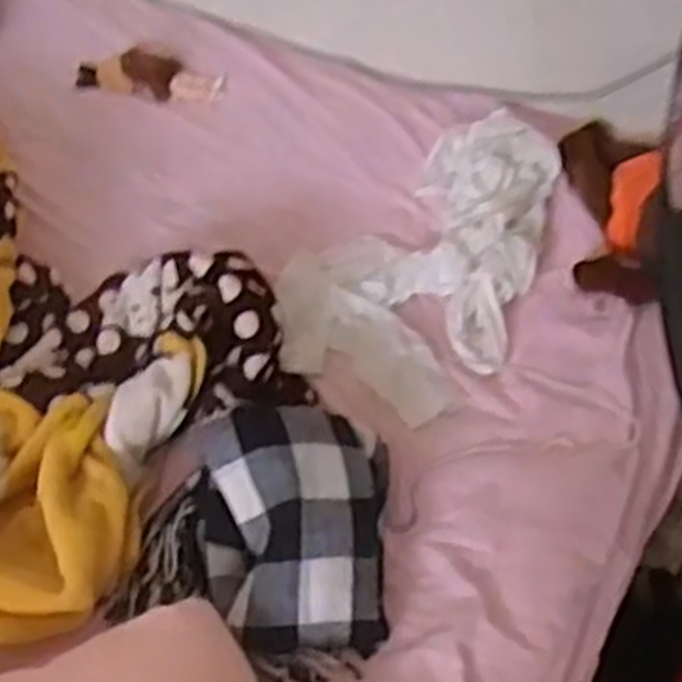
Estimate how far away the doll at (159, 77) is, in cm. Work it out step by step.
Edge pixels: (79, 63), (224, 88)
True size ≈ 20.4 cm
Apparent size = sqrt((224 - 79)^2 + (88 - 63)^2) = 147 px
Focal length ≈ 1060 px
Depth = focal length * true size / apparent size = 1060 * 20.4 / 147 = 147.1 cm
